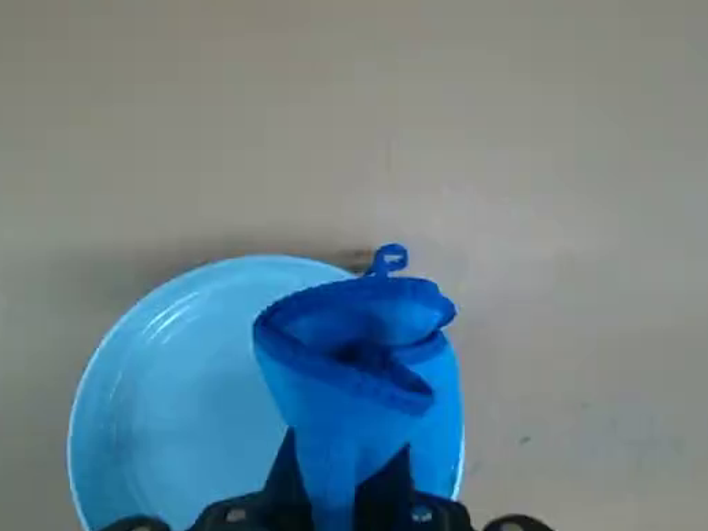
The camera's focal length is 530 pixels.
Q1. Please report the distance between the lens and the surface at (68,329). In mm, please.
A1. 288 millimetres

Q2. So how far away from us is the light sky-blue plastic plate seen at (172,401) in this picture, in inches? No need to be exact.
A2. 11 inches

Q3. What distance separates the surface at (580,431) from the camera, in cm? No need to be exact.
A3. 30 centimetres

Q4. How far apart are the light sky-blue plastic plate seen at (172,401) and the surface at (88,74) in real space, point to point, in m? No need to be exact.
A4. 0.18 metres

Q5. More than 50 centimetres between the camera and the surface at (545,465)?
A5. no

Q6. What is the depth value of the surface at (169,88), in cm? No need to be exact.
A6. 29 centimetres

